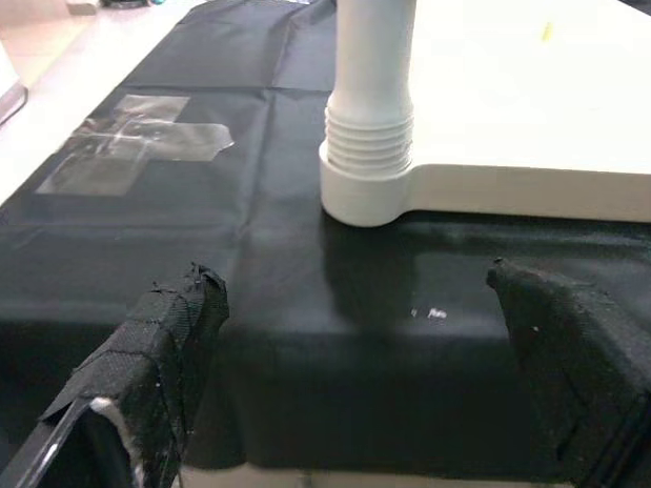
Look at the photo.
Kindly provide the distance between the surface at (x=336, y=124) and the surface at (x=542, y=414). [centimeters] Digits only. 16
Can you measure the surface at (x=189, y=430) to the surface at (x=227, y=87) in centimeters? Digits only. 38
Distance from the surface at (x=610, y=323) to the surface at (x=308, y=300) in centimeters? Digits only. 16
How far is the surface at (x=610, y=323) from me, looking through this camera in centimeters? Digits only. 7
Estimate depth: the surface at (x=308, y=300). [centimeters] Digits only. 21
